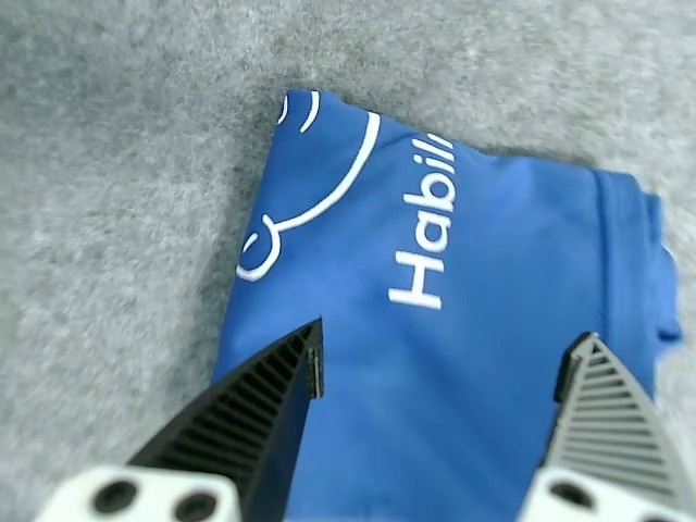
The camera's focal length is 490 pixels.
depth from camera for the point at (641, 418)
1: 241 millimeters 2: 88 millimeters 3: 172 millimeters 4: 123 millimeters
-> 2
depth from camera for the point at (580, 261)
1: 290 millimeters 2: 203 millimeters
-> 2
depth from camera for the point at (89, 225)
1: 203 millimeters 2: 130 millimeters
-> 1
